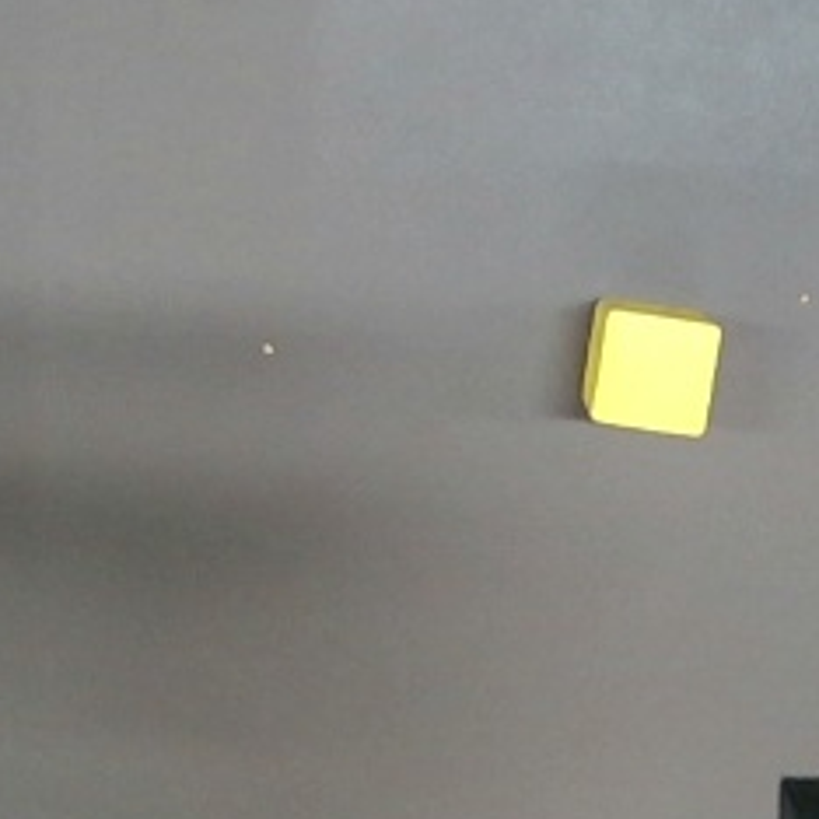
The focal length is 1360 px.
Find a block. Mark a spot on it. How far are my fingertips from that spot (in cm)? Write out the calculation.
Where the fingertips would meet: pixel (381, 806), depth ≈ 16.4 cm
Block: pixel (656, 365), depth ≈ 58.1 cm
Ahead = object depth - fingertip depth = 58.1 - 16.4 = 41.7 cm
Right of the fingertips ≈ 9.0 cm
Down from the fingertips ≈ -3.7 cm
Distance = √(ahead² + right² + down²) = √(41.7² + 9.0² + (-3.7)²) = 42.8 cm
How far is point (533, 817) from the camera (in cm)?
65.6
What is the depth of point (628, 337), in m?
0.581
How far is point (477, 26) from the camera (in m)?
0.608
